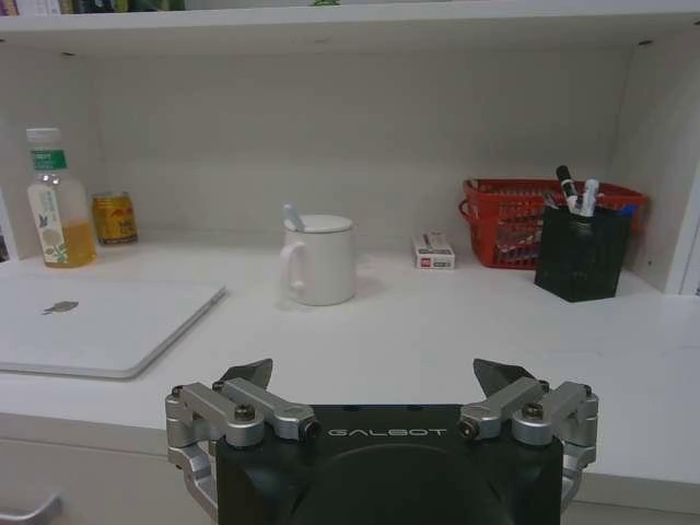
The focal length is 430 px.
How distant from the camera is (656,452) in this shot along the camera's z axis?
0.29 m

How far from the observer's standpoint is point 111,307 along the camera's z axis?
0.48 meters

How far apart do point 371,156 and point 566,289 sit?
16.14 inches

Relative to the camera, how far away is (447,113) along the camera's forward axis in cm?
74.2

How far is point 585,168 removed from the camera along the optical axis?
74.3cm

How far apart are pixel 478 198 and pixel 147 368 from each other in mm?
473

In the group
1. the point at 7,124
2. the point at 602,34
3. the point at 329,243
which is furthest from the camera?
the point at 7,124

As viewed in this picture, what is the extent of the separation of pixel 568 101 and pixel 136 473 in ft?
2.57

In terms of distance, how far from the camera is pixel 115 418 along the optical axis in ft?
1.05

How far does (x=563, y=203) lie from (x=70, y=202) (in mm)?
701

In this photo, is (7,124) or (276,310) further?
(7,124)

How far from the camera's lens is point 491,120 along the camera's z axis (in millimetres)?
737

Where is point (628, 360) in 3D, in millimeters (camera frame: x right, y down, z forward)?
(259, 86, 402)

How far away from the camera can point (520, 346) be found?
42.7 cm

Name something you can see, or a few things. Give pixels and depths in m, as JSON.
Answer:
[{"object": "white mug", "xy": [319, 258], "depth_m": 0.500}, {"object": "green-capped bottle", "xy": [55, 202], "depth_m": 0.613}, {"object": "small box", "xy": [434, 253], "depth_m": 0.652}, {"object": "red basket", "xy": [509, 219], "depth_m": 0.611}, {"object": "can", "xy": [113, 217], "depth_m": 0.734}, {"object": "silver laptop", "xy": [98, 324], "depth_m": 0.442}]

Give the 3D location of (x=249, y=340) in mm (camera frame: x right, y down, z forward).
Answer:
(-104, 73, 438)

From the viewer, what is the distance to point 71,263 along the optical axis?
0.64m

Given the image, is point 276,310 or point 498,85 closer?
point 276,310
